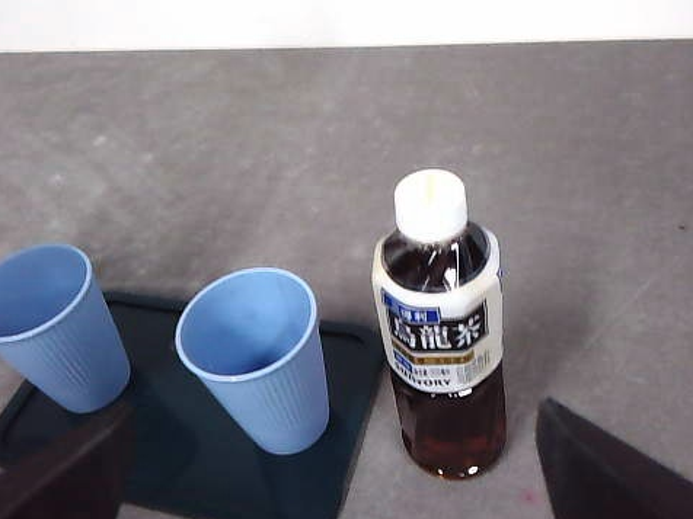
Determine whether point (x=593, y=42) is positioned at a distance of less than 40 centimetres from the camera. Write 1 for yes and 0 for no.
=> 0
Which is more close to camera, point (x=73, y=307) or point (x=131, y=64)?
=> Point (x=73, y=307)
Compute the depth of point (x=102, y=262) in camera coordinates.
=> 58.5 centimetres
In terms of distance from the camera, by what margin does point (x=350, y=195) exceed point (x=564, y=428)?
=> 48.8 centimetres
Depth to point (x=246, y=435), please.
=> 43.9 centimetres
